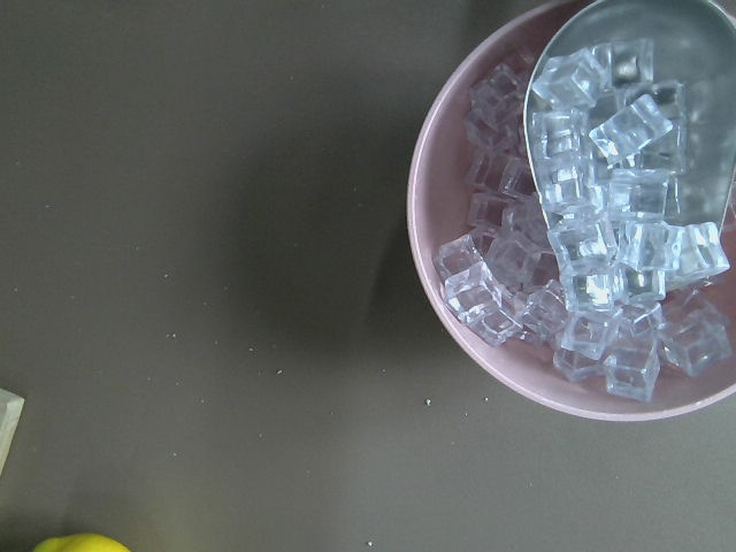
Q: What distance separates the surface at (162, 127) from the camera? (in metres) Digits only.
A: 0.349
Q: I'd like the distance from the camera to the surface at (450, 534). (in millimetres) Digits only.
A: 341
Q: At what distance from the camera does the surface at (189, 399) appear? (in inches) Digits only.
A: 13.7
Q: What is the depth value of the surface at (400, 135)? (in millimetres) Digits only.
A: 343
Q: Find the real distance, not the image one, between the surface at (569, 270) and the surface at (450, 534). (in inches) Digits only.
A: 7.6
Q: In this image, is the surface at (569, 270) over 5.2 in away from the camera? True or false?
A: True
